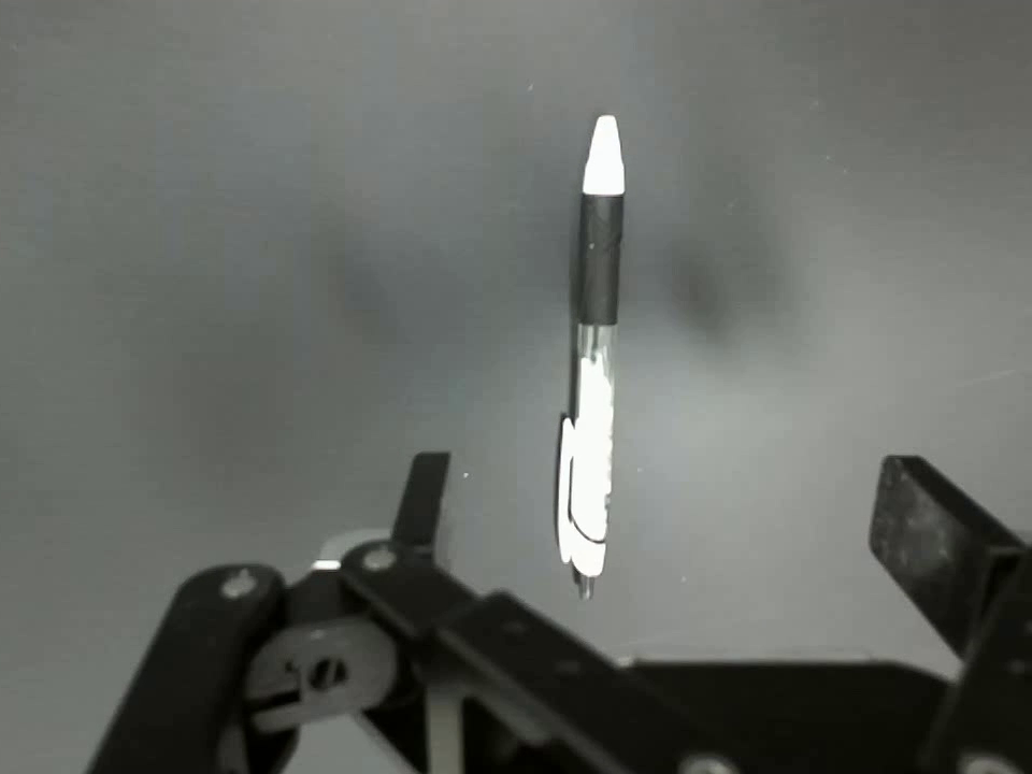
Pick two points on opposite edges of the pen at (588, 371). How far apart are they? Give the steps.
Real size ≈ 14.2 cm
Opposite edges: (579, 595), (600, 118)
Size in the image = √((600 - 579)² + (595 - 118)²) = 477 px
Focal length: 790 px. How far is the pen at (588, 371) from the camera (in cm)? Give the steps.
Distance = focal length · real size / size in the image = 790 · 14.2 / 477 = 23.5 cm
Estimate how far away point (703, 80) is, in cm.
20.7
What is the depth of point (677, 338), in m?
0.23
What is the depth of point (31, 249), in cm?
21.5
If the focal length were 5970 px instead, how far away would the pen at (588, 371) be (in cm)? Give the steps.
Distance = focal length · real size / size in the image = 5970 · 14.2 / 477 = 177.7 cm
